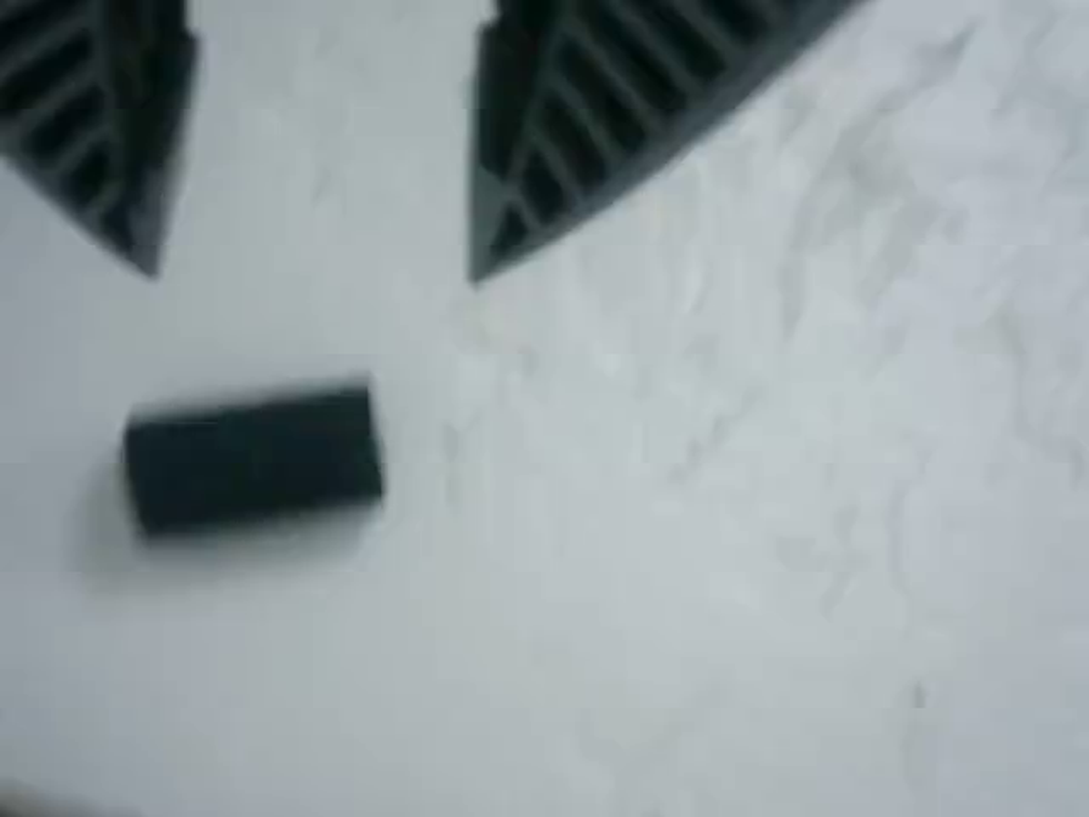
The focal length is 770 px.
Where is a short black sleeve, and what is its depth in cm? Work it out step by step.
Location: (252, 457)
Opposite edges: (130, 479), (378, 443)
Apparent size = sqrt((378 - 130)^2 + (479 - 443)^2) = 251 px
True size ≈ 7.6 cm
Depth = focal length * true size / apparent size = 770 * 7.6 / 251 = 23.3 cm
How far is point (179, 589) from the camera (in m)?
0.255
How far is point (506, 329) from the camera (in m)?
0.230
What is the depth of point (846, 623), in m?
0.229
